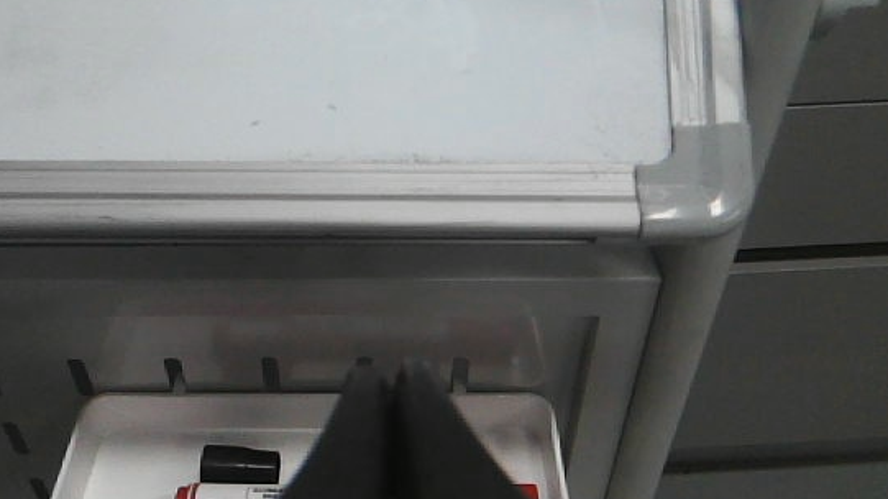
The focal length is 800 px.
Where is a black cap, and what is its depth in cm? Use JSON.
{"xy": [225, 463], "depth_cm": 33.7}
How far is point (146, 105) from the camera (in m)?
0.23
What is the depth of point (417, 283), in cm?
28.2
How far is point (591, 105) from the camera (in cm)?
22.7
